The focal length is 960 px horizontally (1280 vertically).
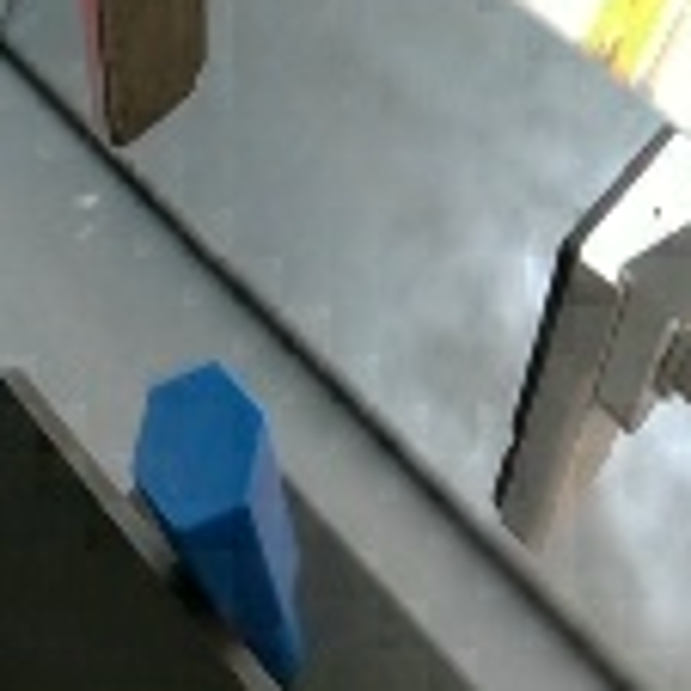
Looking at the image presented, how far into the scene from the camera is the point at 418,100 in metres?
0.487

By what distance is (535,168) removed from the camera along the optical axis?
1.539 feet

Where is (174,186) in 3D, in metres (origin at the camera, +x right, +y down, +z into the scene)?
(-0.085, -0.058, 0.472)

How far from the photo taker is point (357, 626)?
24.2cm

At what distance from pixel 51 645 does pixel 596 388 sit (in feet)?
0.420

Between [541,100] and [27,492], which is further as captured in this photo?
[541,100]

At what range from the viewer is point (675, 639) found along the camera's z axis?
37.5cm

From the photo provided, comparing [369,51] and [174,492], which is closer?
[174,492]

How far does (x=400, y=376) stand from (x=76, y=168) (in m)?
0.173

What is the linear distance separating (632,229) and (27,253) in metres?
0.303

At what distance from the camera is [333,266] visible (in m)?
0.450

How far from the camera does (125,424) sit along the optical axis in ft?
1.030

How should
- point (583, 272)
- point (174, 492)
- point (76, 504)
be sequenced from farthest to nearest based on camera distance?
point (76, 504) → point (174, 492) → point (583, 272)

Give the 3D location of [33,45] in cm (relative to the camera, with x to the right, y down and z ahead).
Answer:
(-16.7, -12.0, 51.2)

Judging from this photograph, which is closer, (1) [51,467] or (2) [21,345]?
(1) [51,467]

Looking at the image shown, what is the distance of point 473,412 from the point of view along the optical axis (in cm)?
41.7

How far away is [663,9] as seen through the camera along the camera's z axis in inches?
21.31

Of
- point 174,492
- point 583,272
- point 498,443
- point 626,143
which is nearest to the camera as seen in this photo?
point 583,272

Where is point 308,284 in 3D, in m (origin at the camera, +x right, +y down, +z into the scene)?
(-0.018, -0.020, 0.446)

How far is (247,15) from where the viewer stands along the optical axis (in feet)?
1.684

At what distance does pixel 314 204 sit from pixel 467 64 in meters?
0.098

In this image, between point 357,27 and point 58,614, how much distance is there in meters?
0.362

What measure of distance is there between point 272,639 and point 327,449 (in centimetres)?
19.3
